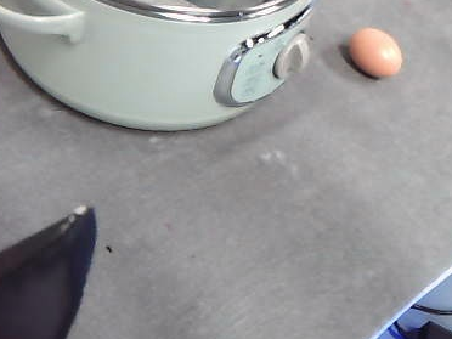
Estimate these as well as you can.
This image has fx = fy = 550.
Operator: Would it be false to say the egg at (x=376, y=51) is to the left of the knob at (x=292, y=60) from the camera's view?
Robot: yes
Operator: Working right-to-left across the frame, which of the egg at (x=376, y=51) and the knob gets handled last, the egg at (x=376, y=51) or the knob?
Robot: the knob
